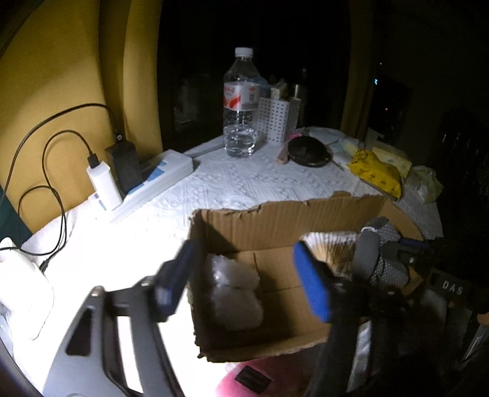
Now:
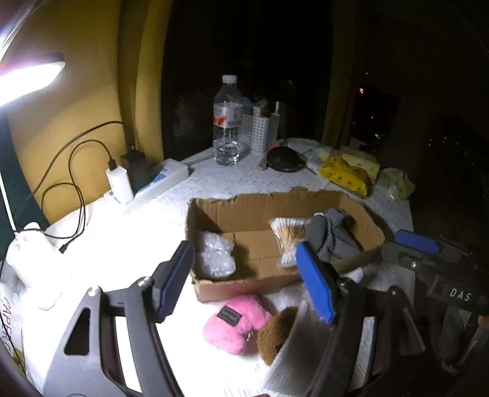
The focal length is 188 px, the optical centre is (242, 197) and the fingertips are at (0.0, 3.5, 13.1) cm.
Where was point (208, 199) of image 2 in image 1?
[220, 210]
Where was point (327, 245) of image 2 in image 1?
[377, 273]
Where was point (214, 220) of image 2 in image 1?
[228, 237]
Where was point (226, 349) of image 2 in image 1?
out of view
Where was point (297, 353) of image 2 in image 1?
out of view
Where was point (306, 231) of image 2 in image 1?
[352, 253]
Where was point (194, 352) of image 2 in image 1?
out of view
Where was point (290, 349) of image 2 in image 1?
out of view
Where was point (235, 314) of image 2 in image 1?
[261, 377]
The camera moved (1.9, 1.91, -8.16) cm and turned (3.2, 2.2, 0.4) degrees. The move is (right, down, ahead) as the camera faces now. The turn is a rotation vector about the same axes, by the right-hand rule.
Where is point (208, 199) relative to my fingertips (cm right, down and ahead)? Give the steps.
In image 1: (220, 210)
Lens distortion: small
Corrected for the turn = (220, 210) rotated by (-3.2, -2.2, -0.4) degrees = (213, 221)
Shift in y = 221 - 199 = 22 px
Pixels from centre = 221 - 197 = 24 px
Depth = (focal length * move down - pixels from centre * move ahead) / shift = (188 * 1.91 - 24 * (-8.16)) / 22 = (359.08 - (-195.84)) / 22 = 554.92 / 22 = 25.2 cm
Right of the camera = (x - centre x) * depth / focal length = (208 - 242) * 25.2 / 188 = -4.6 cm
Down from the camera = (y - centre y) * depth / focal length = (199 - 197) * 25.2 / 188 = 0.3 cm
Offset = (right, down, depth) - fingertips = (-4.6, 0.3, 25.2) - (0.0, 3.5, 13.1) = (-4.6, -3.2, 12.1) cm
Would the fingertips close on that exact spot? no
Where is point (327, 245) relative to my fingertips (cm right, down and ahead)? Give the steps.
In image 1: (377, 273)
Lens distortion: too large to triangulate
Depth: about 22.4 cm
Right of the camera: about 11.2 cm
Down from the camera: about 6.5 cm
Offset = (right, down, depth) - fingertips = (11.2, 6.5, 22.4) - (0.0, 3.5, 13.1) = (11.2, 3.0, 9.3) cm
Would the fingertips close on that exact spot? no
